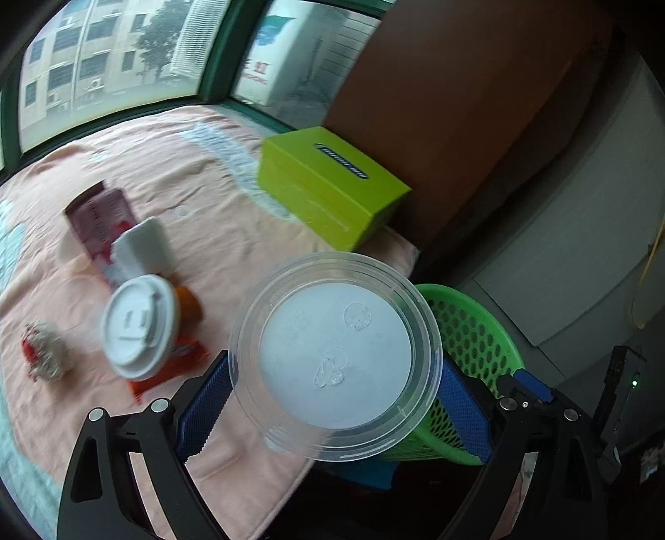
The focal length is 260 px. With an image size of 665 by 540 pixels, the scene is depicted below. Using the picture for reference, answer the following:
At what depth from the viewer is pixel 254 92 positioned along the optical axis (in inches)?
30.32

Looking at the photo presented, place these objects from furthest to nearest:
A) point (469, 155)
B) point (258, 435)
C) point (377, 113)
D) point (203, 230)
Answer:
1. point (377, 113)
2. point (469, 155)
3. point (203, 230)
4. point (258, 435)

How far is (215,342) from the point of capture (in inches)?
8.85

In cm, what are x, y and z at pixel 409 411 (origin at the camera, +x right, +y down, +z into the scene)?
(3.5, 5.9, 10.2)

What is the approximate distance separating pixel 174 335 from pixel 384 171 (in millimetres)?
382

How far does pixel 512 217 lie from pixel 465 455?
0.658m

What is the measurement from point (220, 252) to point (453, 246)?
72.8 cm

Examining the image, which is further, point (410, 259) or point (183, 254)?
point (410, 259)

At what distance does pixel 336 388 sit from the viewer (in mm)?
106

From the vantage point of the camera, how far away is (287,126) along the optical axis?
1.959 feet

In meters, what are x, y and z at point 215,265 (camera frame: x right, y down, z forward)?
(-0.135, -0.020, 0.277)

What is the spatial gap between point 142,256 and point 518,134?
0.526 metres

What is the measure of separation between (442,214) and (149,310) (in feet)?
1.475

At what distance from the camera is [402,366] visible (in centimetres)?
10.8

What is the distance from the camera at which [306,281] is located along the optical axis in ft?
0.391

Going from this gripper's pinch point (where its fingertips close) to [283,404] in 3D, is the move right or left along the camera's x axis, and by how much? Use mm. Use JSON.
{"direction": "left", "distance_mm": 22}

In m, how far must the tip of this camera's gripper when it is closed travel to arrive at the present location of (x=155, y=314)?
0.138

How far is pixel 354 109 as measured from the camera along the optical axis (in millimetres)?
382

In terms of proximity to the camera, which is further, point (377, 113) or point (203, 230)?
point (377, 113)

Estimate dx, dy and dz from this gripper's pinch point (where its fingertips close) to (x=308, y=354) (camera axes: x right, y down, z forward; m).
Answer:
(-0.010, -0.003, -0.021)

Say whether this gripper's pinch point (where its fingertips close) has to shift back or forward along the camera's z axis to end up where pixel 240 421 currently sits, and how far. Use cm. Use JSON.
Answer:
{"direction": "forward", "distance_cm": 6.0}

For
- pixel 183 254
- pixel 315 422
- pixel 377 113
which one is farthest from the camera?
pixel 377 113

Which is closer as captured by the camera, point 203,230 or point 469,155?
point 203,230

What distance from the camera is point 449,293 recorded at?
0.378 m

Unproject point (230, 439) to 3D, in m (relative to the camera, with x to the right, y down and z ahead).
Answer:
(-0.087, 0.134, 0.176)

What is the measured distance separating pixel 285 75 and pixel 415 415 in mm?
1076

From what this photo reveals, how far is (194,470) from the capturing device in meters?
0.145
